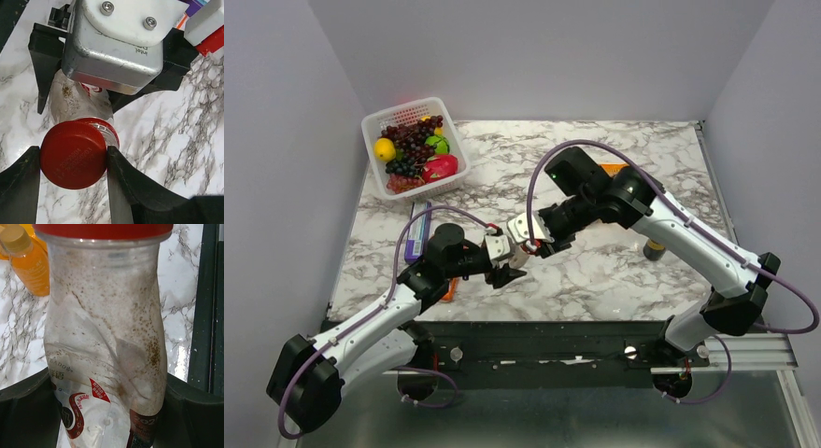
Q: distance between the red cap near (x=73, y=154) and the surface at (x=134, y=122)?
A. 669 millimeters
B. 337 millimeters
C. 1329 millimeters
B. 337 millimeters
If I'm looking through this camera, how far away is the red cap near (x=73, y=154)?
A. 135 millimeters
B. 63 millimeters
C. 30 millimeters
A. 135 millimeters
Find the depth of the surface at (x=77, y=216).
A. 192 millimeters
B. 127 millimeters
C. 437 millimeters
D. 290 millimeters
C. 437 millimeters
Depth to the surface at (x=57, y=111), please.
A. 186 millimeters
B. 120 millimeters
A. 186 millimeters
